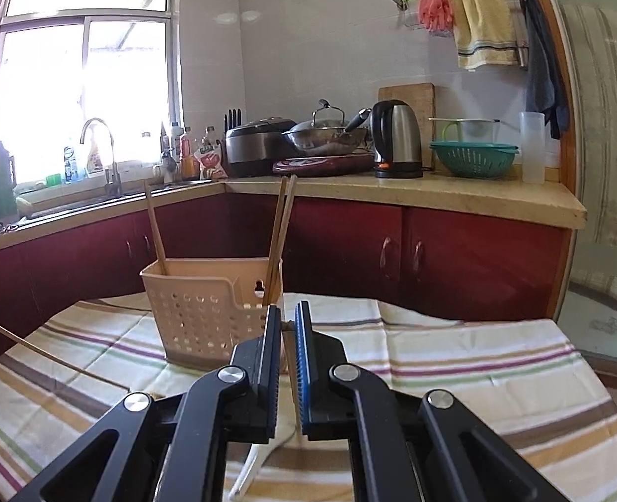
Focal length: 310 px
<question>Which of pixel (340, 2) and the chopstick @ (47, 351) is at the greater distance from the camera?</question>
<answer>Pixel (340, 2).</answer>
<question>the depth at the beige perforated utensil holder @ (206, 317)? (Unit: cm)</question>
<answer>36.0 cm.</answer>
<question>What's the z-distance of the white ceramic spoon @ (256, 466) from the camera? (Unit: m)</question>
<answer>0.237 m.</answer>
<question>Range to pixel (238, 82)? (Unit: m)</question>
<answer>1.688 m.</answer>
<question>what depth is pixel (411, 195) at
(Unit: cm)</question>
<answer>63.2 cm.</answer>
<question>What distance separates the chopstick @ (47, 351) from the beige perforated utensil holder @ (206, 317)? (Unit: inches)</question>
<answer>14.3 in.</answer>
